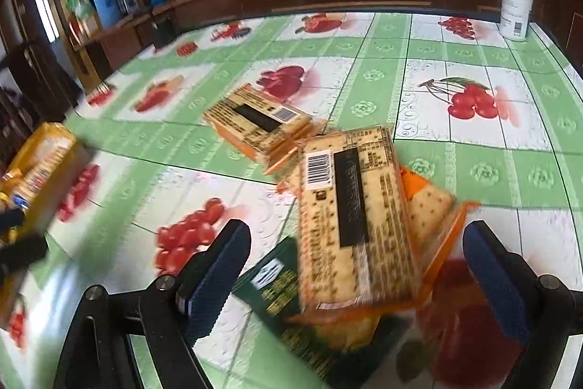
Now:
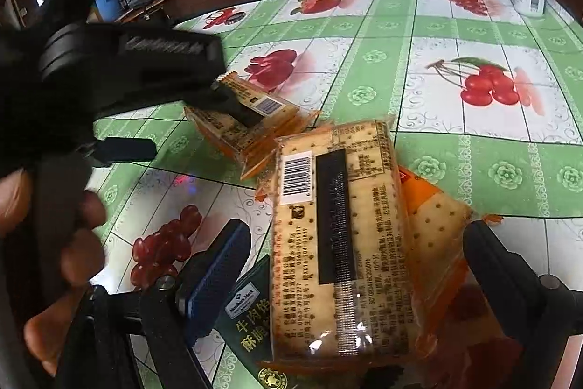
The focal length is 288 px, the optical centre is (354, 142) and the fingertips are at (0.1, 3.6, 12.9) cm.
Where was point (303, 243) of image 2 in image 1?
[326, 218]
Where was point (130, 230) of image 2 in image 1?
[153, 220]
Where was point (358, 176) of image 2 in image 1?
[368, 168]
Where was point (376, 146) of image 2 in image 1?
[381, 146]
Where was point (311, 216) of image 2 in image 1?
[331, 198]
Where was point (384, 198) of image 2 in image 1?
[388, 184]
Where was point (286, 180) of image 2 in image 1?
[310, 172]
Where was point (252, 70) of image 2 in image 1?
[263, 83]
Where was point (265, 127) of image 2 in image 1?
[283, 132]
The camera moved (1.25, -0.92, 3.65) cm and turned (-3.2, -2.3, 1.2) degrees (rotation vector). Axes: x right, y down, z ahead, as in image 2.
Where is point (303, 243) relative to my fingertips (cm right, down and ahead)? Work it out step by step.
Same point in image 1: (326, 218)
Lens distortion: small
With the camera's turn undone = (326, 218) rotated by (3.2, 2.3, -1.2) degrees = (339, 201)
Disparity in y = 201 - 243 = -42 px
Pixels from centre = 201 - 142 = 59 px
Depth = (focal length × move down - pixels from centre × move ahead) / disparity = (288 × (-0.92) - 59 × 3.65) / (-42) = (-264.96 - 215.35) / (-42) = -480.31 / (-42) = 11.4 cm
Right of the camera ≈ -2.1 cm
Down from the camera ≈ 4.2 cm
Offset = (right, down, depth) - fingertips = (-2.1, 4.2, 11.4) - (0.1, 3.6, 12.9) = (-2.2, 0.6, -1.5) cm
Between the fingers? maybe
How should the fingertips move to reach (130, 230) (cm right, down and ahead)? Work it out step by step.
Same point in image 1: (153, 220)
Lens distortion: too large to triangulate
Depth by eye ≈ 15.8 cm
Right of the camera ≈ -16.6 cm
Down from the camera ≈ 6.5 cm
Offset = (right, down, depth) - fingertips = (-16.6, 6.5, 15.8) - (0.1, 3.6, 12.9) = (-16.7, 2.9, 2.9) cm
Between the fingers? no
